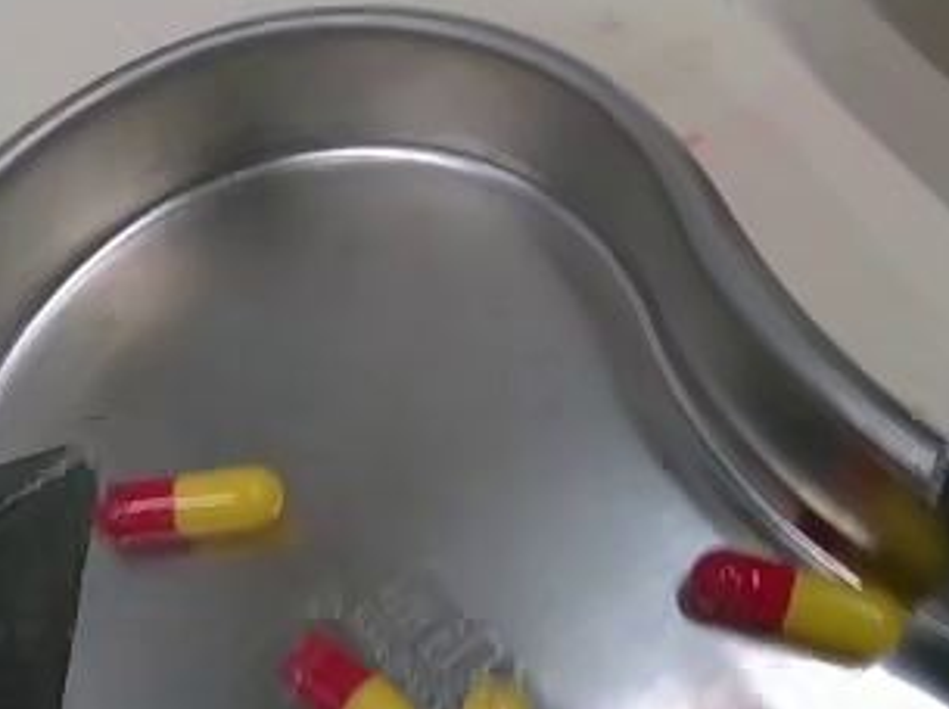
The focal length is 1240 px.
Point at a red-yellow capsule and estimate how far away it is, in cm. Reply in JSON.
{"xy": [748, 595], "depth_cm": 13.4}
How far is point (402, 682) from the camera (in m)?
0.139
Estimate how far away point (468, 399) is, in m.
0.158
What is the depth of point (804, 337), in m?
0.132
